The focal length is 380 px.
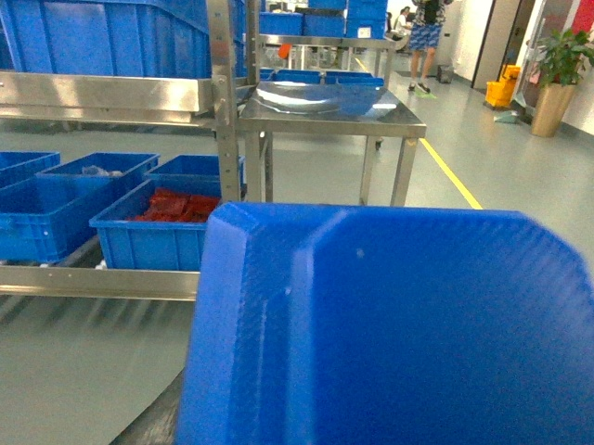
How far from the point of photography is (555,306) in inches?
2.50

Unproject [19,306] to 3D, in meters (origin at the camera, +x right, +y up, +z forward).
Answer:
(-1.150, -0.298, 1.503)

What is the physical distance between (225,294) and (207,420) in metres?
0.022

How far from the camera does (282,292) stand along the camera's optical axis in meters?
0.068

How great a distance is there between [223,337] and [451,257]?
0.042 m

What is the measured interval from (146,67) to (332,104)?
64.0cm

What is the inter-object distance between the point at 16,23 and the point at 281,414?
1.069 m

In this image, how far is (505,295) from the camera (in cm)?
6.3

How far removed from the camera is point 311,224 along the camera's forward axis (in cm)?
7.7

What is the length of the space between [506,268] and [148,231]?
1145mm

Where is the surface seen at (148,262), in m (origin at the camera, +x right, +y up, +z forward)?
(-0.477, -0.092, 1.142)

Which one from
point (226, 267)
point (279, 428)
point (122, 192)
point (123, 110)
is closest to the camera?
point (279, 428)

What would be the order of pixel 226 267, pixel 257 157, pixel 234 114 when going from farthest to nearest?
pixel 257 157 > pixel 234 114 > pixel 226 267

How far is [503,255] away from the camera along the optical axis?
66 mm

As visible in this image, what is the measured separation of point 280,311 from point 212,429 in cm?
2.2

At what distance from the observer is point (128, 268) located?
3.769 ft

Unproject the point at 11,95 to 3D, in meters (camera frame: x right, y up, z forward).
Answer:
(-0.662, 0.310, 0.841)

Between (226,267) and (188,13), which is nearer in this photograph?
(226,267)

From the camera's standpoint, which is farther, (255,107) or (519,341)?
(255,107)

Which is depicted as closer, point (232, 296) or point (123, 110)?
point (232, 296)

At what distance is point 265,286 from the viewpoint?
0.228 ft

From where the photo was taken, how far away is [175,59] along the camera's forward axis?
0.933 m

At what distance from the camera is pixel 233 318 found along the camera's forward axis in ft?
0.220
